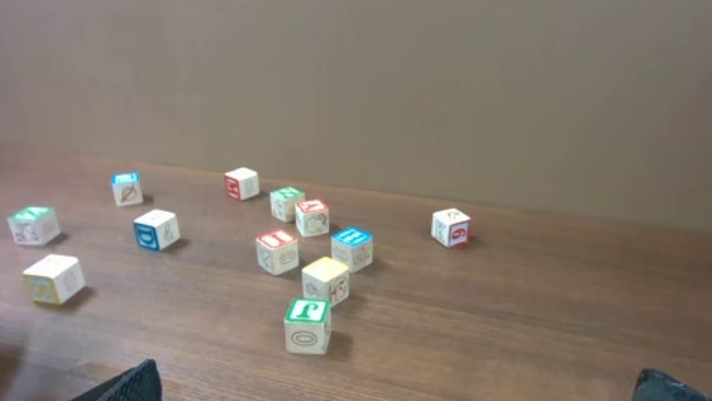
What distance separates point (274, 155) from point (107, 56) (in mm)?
270

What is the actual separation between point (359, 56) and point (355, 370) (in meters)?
0.385

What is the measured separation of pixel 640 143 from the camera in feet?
1.737

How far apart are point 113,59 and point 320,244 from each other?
1.394ft

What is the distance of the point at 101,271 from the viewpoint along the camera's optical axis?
47.7cm

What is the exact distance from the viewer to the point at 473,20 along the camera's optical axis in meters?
0.538

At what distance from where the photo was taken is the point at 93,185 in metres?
0.677

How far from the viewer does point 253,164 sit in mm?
706

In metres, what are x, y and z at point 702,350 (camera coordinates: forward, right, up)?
(0.360, 0.275, -0.119)

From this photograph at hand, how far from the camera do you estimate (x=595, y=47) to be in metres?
0.508

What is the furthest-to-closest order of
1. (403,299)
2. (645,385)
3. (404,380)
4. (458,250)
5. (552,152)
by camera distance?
(552,152) > (458,250) > (403,299) > (404,380) > (645,385)

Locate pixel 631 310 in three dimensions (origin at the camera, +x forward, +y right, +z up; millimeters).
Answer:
(410, 245, -97)

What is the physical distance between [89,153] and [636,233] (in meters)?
0.787

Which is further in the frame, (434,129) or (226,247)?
(434,129)

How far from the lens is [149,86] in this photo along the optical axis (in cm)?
70.6

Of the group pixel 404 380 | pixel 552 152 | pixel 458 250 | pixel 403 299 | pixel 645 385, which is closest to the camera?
pixel 645 385

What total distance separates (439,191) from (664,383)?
557 millimetres

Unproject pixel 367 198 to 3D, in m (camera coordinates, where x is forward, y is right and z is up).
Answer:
(0.634, 0.016, 0.002)

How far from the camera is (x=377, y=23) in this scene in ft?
1.879

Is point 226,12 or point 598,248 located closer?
point 598,248

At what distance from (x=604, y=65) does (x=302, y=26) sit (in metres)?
0.352

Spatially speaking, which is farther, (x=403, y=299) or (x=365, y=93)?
(x=365, y=93)

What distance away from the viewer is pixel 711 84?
48.4 cm
